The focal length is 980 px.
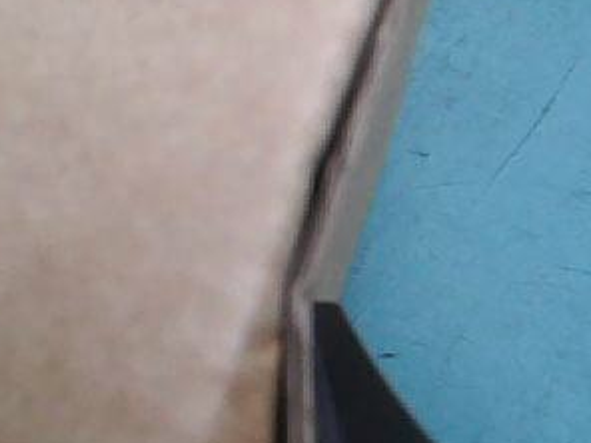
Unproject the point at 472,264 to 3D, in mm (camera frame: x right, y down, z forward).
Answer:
(48, 11, 274)

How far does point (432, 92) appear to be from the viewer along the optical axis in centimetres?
28.0

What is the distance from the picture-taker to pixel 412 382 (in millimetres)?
270

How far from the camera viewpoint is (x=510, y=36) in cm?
28.2

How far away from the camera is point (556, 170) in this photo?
0.277m

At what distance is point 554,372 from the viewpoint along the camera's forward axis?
0.887ft

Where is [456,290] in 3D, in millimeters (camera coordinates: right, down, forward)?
(43, 18, 273)

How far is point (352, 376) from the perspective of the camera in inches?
4.03

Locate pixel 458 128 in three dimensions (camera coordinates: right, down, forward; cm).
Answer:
(4.6, -2.6, 27.9)

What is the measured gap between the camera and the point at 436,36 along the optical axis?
0.282 metres

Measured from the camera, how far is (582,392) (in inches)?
10.62

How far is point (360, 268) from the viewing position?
273 millimetres
